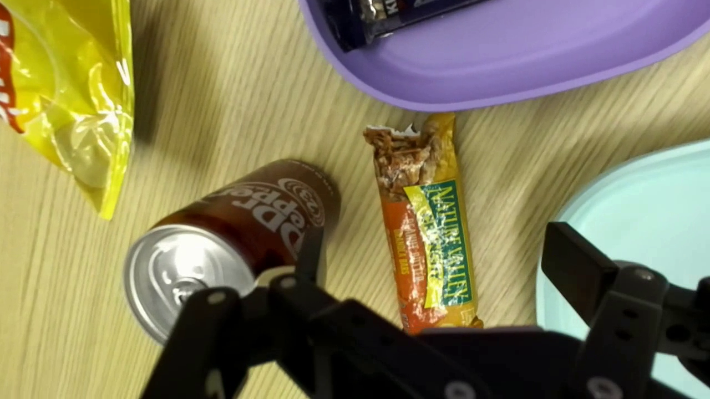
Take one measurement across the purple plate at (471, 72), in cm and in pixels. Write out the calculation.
Physical span ~ 13.6 cm
Edges: (325, 56), (668, 56)
Span in the image = 668 - 325 = 343 px
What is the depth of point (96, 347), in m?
0.305
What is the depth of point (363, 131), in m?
0.218
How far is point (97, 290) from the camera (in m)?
0.288
